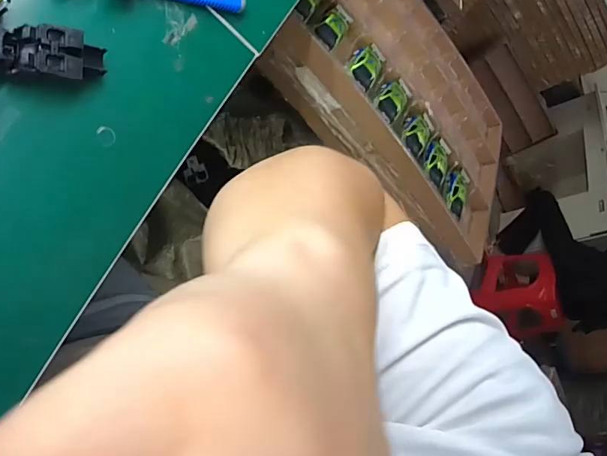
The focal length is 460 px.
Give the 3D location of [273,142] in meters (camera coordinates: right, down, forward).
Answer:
(-0.050, -0.147, 0.782)

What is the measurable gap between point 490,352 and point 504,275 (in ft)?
7.62

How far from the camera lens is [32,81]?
0.29 meters

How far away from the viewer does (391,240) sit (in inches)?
10.20

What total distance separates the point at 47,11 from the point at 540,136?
2.59m

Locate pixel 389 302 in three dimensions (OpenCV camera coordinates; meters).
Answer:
(0.046, 0.039, 0.237)

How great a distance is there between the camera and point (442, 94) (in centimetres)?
95.3

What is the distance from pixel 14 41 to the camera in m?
0.26

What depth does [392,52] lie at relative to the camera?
868 millimetres

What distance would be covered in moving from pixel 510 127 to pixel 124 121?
2.50 metres

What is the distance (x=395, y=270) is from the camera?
247mm

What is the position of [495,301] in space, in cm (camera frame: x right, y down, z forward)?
(91.7, 35.0, 202.1)

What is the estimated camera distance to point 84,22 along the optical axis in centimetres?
32.1

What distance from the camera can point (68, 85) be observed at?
0.997ft

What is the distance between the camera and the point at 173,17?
0.38 meters
